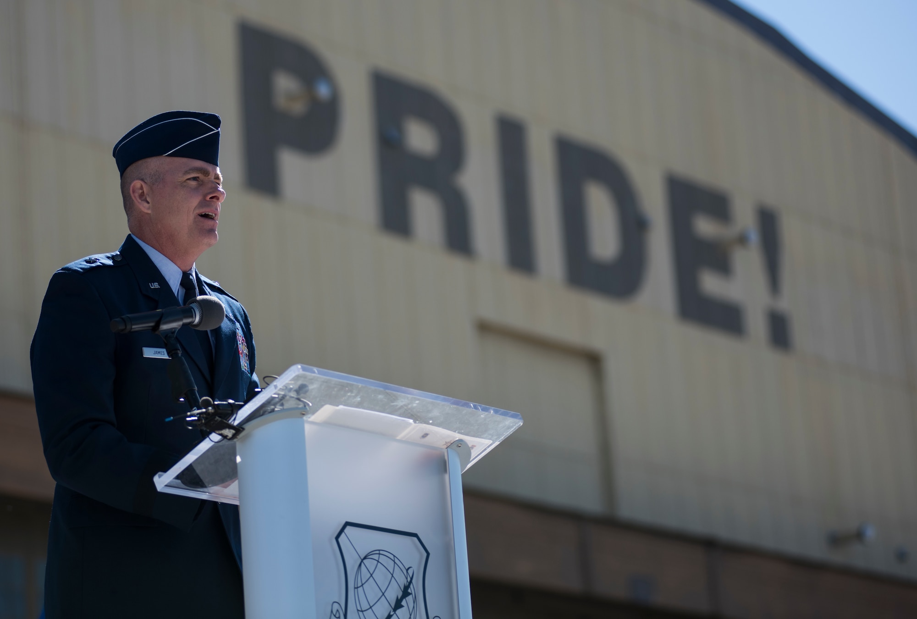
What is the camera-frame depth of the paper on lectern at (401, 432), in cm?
493.7
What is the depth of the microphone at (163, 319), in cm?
484.4
